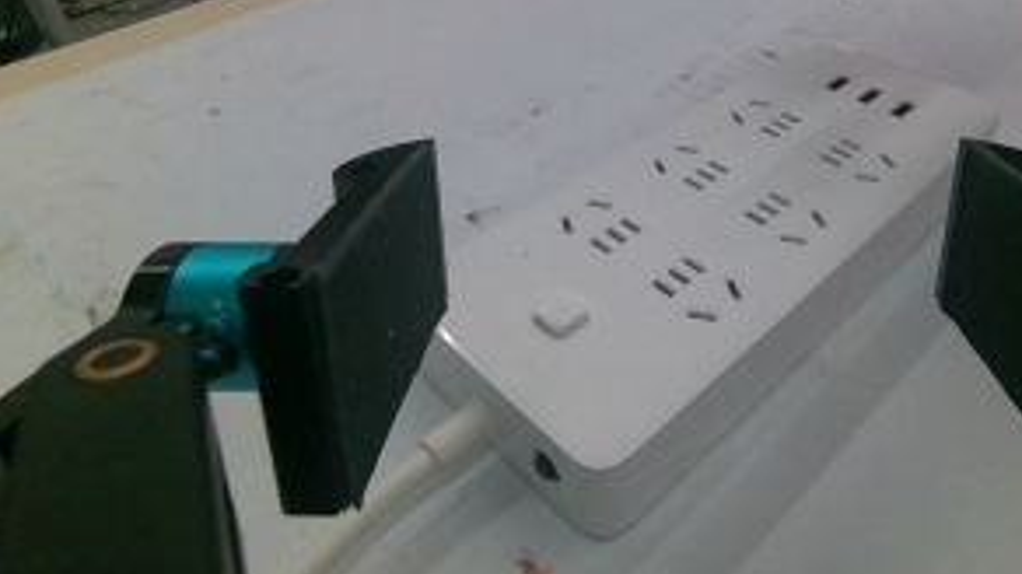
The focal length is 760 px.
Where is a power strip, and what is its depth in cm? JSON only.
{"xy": [649, 295], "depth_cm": 21.1}
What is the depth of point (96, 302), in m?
0.254
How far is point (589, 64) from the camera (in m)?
0.381
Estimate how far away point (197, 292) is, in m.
0.079
